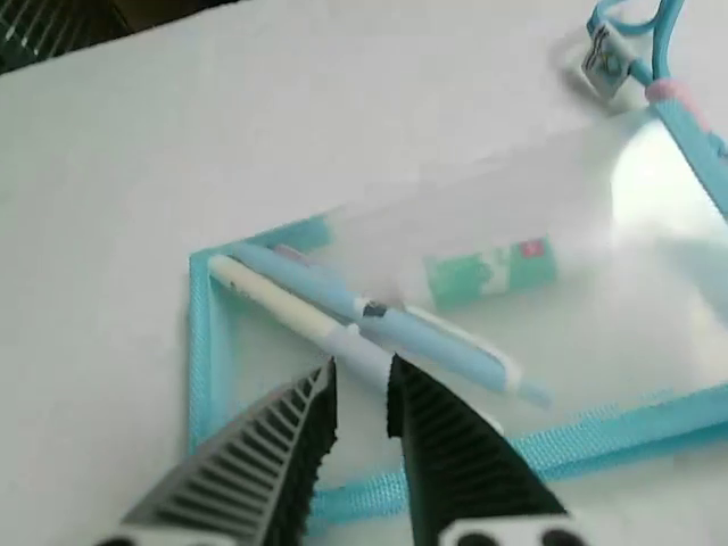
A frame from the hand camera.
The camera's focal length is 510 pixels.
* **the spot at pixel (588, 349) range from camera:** 0.192 meters
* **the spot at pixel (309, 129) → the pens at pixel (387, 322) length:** 0.149 meters
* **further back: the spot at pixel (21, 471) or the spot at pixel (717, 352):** the spot at pixel (21, 471)
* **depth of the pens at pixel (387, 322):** 0.204 meters
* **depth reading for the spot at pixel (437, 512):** 0.084 meters
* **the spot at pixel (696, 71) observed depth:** 0.239 meters
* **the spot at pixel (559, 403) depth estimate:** 0.186 meters
